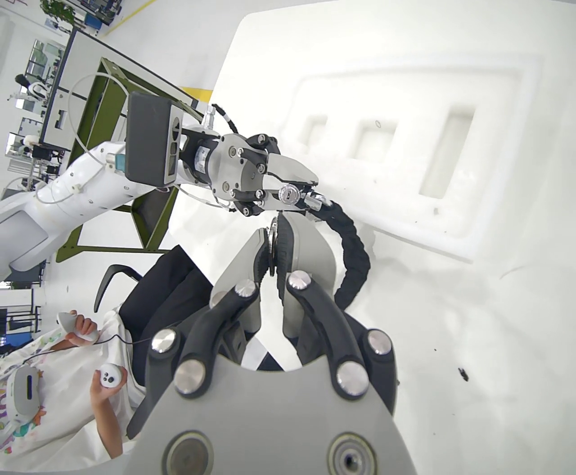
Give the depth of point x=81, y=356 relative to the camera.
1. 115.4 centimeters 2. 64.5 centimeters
2. 64.5 centimeters
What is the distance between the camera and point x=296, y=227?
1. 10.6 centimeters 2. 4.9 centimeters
1. 10.6 centimeters
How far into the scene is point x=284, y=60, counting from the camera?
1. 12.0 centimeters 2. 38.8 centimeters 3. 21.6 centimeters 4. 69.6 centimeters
2. 38.8 centimeters
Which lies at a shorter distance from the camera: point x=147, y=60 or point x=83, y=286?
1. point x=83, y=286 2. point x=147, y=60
2. point x=147, y=60
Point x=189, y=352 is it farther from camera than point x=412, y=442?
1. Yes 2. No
2. No
